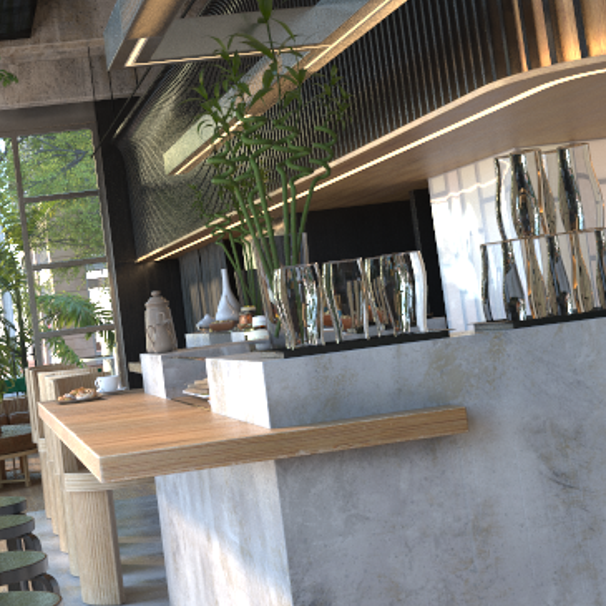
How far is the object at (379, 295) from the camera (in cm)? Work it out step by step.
Edge pixels: (376, 257), (383, 335)
Actual span ≈ 19.0 cm
Apparent span = √((383 - 376)² + (335 - 257)²) = 78 px
Focal length ≈ 1470 px
Distance = focal length × actual span / apparent span = 1470 × 19.0 / 78 = 358.1 cm
